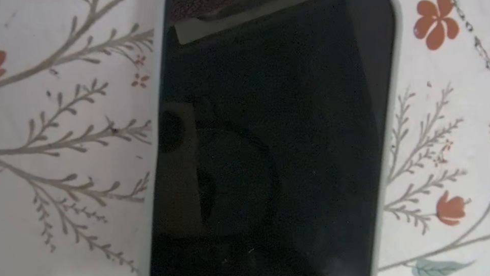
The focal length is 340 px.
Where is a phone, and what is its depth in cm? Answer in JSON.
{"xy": [277, 38], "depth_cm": 9.9}
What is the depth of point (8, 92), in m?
0.10
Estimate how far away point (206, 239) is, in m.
0.10
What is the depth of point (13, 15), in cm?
9.6
